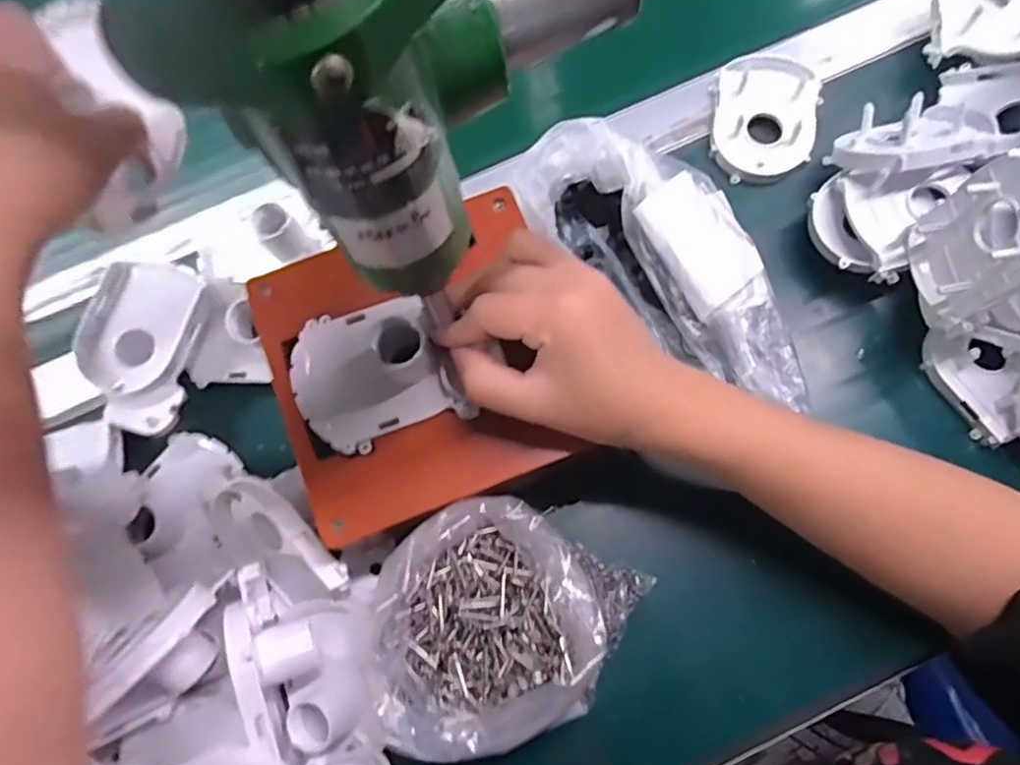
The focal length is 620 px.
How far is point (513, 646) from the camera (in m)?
0.27
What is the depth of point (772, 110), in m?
0.40
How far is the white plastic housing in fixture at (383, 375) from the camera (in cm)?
30.1
